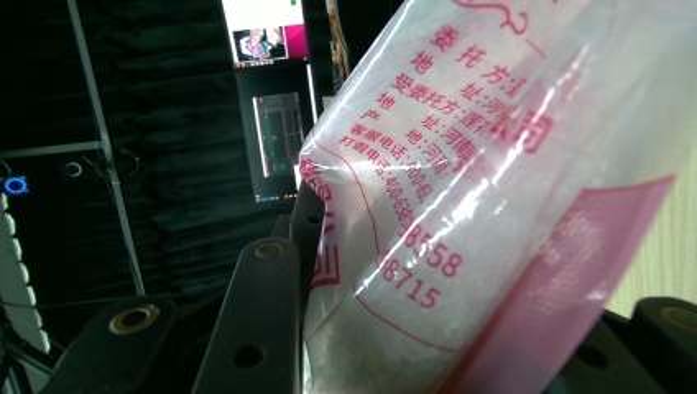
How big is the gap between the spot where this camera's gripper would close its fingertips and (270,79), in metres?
1.965

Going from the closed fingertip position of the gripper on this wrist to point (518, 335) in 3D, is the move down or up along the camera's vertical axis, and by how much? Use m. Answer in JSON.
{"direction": "down", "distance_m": 0.023}

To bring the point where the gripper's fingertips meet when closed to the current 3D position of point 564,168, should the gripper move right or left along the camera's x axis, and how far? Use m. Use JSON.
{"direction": "right", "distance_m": 0.029}

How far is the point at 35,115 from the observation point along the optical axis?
210.8 centimetres

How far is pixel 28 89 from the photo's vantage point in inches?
82.03

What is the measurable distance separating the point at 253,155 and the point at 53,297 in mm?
1667

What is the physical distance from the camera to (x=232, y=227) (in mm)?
2295

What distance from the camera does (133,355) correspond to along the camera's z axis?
0.053 meters

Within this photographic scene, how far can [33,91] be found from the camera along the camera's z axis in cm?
208.7

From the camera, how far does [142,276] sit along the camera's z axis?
2308 millimetres

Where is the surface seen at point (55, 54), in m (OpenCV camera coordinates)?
(-1.714, -0.832, 2.067)

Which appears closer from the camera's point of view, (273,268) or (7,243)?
(273,268)

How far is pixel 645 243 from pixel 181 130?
91.88 inches

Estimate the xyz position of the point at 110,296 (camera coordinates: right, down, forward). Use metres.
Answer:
(-1.554, 0.649, 2.314)

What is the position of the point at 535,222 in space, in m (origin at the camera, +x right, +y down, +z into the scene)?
(0.034, 0.005, 0.065)

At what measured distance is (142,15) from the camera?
2.061 meters

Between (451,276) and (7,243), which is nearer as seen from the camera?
(451,276)

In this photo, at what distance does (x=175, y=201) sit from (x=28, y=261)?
99.5 centimetres

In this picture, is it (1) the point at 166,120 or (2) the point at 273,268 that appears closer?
(2) the point at 273,268

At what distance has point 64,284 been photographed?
89.51 inches

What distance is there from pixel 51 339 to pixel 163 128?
57.13 inches

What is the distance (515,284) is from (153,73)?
2.496 m

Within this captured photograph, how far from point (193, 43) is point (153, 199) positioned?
986 mm

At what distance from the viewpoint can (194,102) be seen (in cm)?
215.1

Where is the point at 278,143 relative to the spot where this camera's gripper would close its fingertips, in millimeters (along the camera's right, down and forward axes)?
(-394, -297, 1847)
